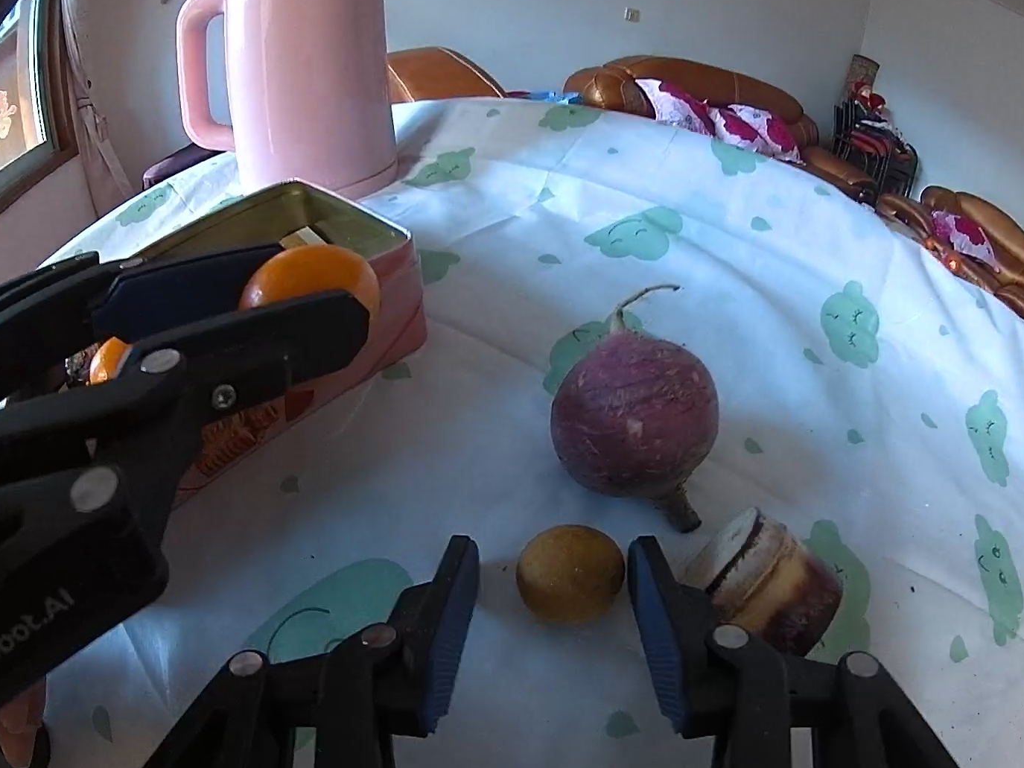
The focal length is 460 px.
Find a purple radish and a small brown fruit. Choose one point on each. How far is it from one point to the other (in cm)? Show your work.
Purple radish: pixel (634, 424), depth ≈ 11.4 cm
Small brown fruit: pixel (570, 573), depth ≈ 10.6 cm
Offset across the image ≈ 3.9 cm
Depth offset = 11.4 - 10.6 = 0.8 cm
Straight-line distance = √(offset across the image² + depth offset²) = √(3.9² + 0.8²) = 4.0 cm
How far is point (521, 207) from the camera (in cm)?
28.8
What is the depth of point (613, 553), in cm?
11.3
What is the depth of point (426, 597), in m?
0.090
